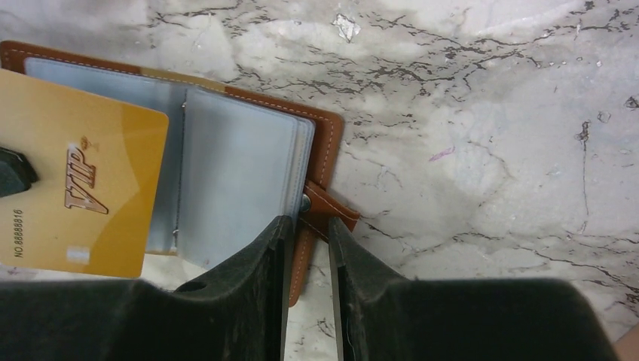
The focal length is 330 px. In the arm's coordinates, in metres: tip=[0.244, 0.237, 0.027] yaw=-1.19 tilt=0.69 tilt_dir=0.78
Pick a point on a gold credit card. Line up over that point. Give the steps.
Gold credit card: pixel (80, 188)
Spot straight below the gripper: (314, 219)
Offset right in the image ≈ -0.079 m
Offset up in the image ≈ 0.022 m
Image right, in the arm's axes = (cos(yaw), sin(yaw)) = (cos(-1.19), sin(-1.19)) = (0.372, -0.928)
Image up, in the arm's axes = (-sin(yaw), cos(yaw)) = (0.928, 0.372)
Move = offset right · image right + offset up · image up = -0.079 · (0.372, -0.928) + 0.022 · (0.928, 0.372) = (-0.009, 0.081) m
Target = tip + move = (0.244, 0.237) + (-0.009, 0.081) = (0.235, 0.318) m
Distance to move = √((-0.009)² + 0.081²) = 0.081 m
Lined up already (within 0.02 m)? 0.081 ≥ 0.02, so no
